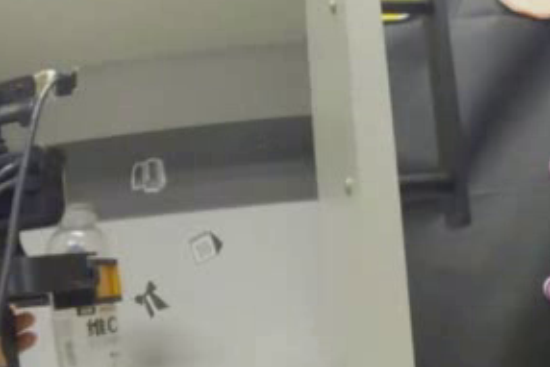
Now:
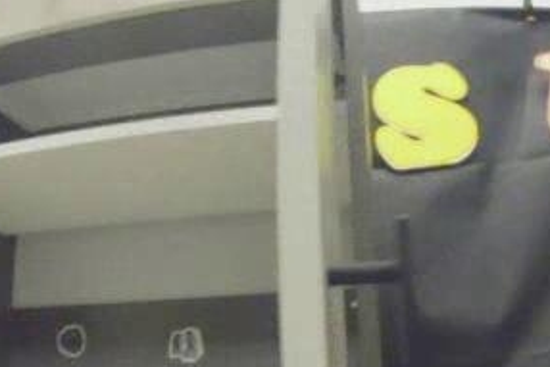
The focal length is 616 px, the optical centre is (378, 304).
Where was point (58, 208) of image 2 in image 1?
[15, 54]
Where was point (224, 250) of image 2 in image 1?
[182, 85]
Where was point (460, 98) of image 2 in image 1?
out of view
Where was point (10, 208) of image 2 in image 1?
out of view
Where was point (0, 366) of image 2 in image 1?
out of view
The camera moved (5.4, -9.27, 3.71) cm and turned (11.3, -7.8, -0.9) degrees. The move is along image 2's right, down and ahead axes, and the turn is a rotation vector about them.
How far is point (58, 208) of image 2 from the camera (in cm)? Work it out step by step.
Match in image 1: (15, 54)
Lens distortion: too large to triangulate
Estimated depth: about 65.7 cm
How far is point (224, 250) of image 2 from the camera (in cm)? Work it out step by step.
Match in image 1: (182, 85)
Lens distortion: too large to triangulate
Estimated depth: about 77.5 cm
